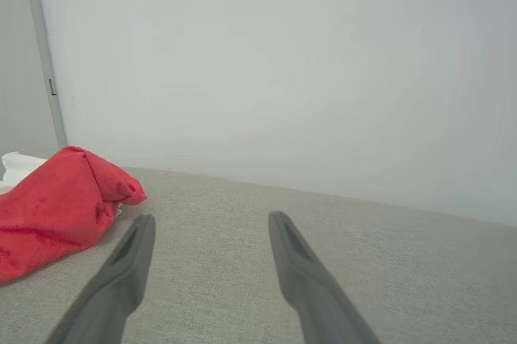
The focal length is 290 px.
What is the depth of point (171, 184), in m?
0.474
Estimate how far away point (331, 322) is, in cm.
6.5
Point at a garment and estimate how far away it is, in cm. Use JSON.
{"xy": [44, 220], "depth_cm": 28.1}
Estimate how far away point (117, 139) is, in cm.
72.5
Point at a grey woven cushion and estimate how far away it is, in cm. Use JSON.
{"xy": [475, 292], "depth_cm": 29.0}
